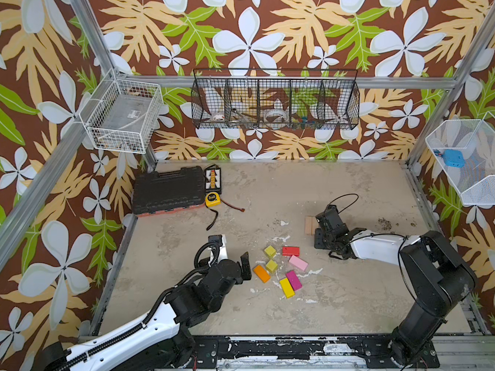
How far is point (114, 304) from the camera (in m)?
0.860
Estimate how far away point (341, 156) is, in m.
1.248
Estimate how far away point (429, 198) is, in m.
1.146
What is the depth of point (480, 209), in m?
0.852
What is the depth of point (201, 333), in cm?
79.2
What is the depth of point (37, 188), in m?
0.607
